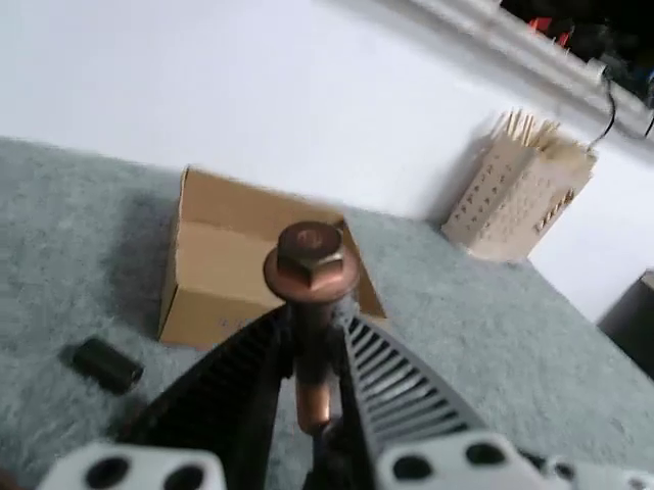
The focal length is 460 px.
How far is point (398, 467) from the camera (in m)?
0.073
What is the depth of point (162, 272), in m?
0.341
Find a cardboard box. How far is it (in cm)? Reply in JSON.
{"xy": [230, 222], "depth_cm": 42.8}
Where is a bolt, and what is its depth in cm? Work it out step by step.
Pixel: (310, 245)
Endpoints: (310, 222), (310, 289)
Size in pixels = 289 - 222 = 67 px
True size ≈ 1.5 cm
Distance from the camera = focal length * true size / size in pixels = 460 * 1.5 / 67 = 10.3 cm
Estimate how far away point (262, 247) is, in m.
0.428
